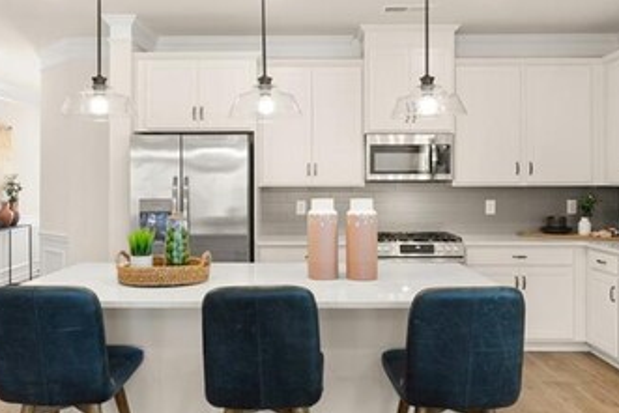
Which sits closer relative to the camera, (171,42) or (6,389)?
(6,389)

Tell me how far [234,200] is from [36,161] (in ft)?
17.0

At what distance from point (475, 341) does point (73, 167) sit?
177 inches

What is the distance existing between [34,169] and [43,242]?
2.73 m

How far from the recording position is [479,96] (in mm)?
4842

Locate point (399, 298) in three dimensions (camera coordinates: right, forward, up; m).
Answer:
(0.35, 2.32, -0.36)

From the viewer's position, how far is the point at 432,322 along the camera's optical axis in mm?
2037

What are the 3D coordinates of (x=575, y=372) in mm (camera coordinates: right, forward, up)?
(1904, 4257, -1184)

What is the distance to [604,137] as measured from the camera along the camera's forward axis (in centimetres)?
481

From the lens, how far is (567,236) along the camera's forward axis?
4.84 m

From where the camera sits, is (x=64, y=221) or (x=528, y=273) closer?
(x=528, y=273)

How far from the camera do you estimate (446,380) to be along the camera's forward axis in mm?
2083

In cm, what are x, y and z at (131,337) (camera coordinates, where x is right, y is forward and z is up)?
(-80, 264, -58)

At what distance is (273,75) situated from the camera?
15.6 ft

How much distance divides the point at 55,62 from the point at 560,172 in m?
4.75

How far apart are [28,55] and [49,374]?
4.77 metres

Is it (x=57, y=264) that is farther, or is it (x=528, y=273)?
(x=57, y=264)

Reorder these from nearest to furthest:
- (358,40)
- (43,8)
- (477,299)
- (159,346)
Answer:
(477,299), (159,346), (43,8), (358,40)

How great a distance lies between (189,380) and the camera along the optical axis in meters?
2.67

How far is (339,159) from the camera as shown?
485cm

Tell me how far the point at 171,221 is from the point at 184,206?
1.76m

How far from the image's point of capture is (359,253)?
2.62m

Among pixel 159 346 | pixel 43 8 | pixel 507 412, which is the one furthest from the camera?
pixel 43 8
